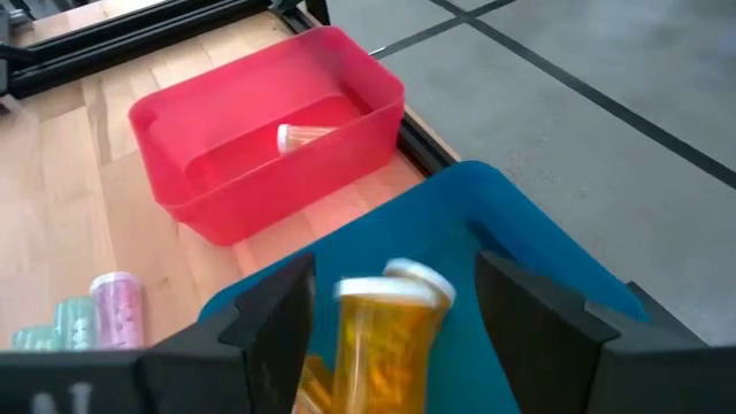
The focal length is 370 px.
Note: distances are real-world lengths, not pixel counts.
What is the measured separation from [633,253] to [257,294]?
1.347 metres

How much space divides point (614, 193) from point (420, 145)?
1.242 meters

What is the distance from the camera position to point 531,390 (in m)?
0.079

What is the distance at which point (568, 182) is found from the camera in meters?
1.301

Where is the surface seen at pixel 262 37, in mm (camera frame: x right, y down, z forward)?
(-128, -208, 451)

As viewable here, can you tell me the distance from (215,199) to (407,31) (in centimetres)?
196.4

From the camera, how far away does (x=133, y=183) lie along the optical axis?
32.9 centimetres

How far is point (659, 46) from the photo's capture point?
1699mm

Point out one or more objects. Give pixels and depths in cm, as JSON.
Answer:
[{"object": "red bin", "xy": [266, 128], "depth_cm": 35.6}, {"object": "blue bin", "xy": [541, 259], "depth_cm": 21.3}]

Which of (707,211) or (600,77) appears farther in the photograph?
(600,77)

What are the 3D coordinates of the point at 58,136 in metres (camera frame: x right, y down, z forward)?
(-0.315, -0.073, 0.375)

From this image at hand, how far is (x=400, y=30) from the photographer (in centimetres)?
195.8

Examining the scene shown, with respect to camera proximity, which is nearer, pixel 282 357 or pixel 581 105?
pixel 282 357

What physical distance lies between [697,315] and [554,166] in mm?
602

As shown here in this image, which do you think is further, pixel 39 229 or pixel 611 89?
pixel 611 89

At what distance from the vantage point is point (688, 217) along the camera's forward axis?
118.0cm

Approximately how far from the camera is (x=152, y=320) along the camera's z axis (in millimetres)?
254

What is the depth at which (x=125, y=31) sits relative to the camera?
0.464 m
